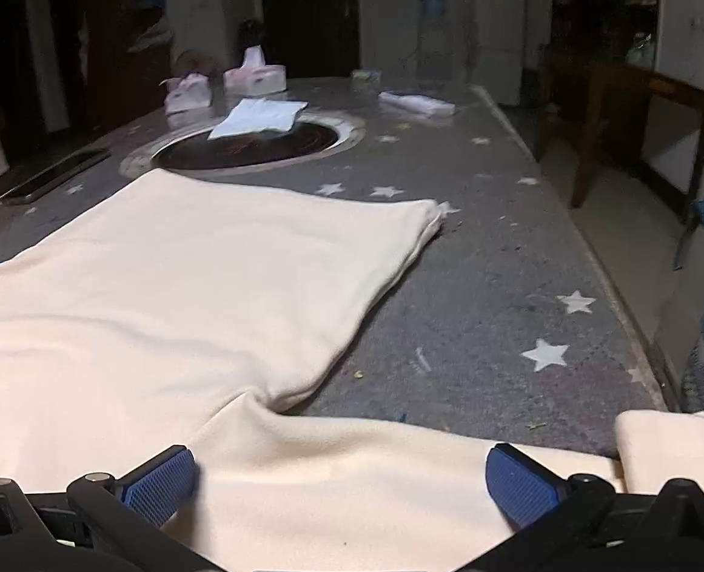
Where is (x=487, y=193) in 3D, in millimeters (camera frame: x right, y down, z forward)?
(116, -82, 374)

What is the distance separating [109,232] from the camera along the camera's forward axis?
310 mm

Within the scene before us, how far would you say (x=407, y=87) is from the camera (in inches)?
35.07

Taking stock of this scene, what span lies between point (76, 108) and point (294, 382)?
499.6 cm

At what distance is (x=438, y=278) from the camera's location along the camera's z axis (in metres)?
0.259

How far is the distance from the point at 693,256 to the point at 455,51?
4.090 metres

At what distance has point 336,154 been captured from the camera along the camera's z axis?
468 mm

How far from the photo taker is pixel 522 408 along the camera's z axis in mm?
175

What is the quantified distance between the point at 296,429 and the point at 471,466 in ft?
0.195

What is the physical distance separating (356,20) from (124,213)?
4.820m

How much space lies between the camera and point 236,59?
3.945m

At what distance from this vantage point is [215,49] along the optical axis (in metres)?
3.733

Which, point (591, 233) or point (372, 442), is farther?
point (591, 233)

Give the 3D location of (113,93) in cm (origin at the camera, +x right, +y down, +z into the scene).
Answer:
(-200.4, -171.9, 323.2)

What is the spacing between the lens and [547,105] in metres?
2.505

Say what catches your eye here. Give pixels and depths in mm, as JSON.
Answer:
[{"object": "white tissue", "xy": [257, 119], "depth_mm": 636}, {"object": "round inset cooktop", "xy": [254, 148], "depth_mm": 519}, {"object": "star-patterned counter", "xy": [492, 298], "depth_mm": 242}]

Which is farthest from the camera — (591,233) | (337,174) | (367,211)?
(591,233)

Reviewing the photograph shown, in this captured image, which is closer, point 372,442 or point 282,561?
point 282,561
